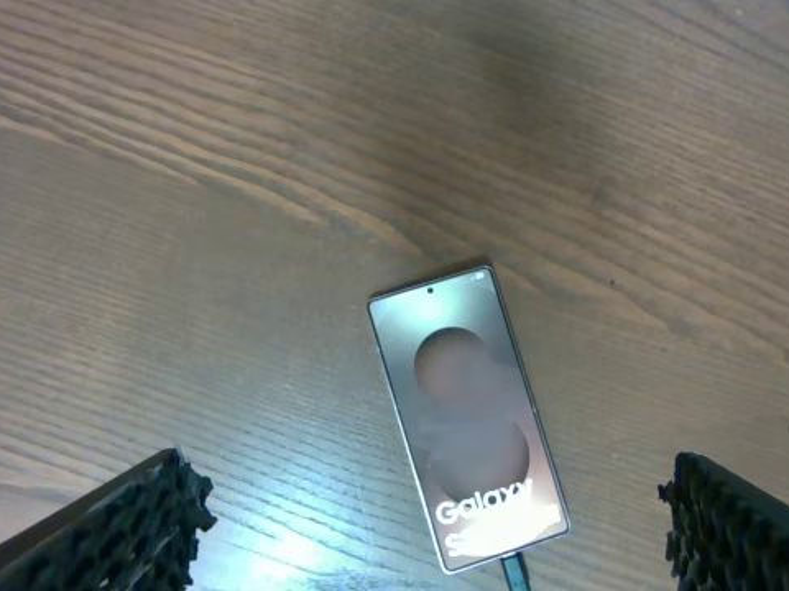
With the gripper opened to 2 inches, will the phone fit between the fingers?
(A) No
(B) Yes
A
Let me know the length of the phone.
(A) 10.6 inches
(B) 6.4 inches
B
Camera-to-phone range?
(A) 19.2 inches
(B) 7.8 inches
(C) 12.2 inches
C
